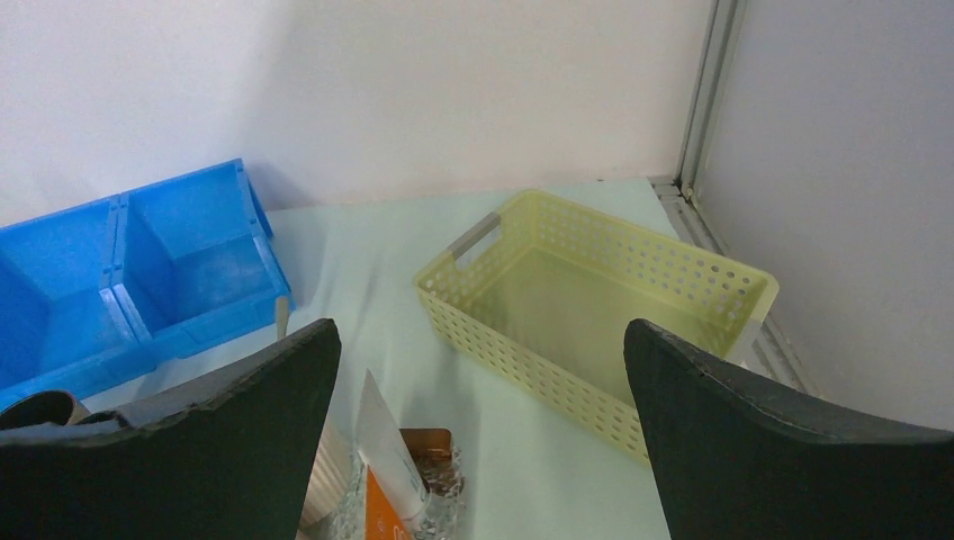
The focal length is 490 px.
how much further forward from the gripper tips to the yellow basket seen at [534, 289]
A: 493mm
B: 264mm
B
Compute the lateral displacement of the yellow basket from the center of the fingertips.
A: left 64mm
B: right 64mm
B
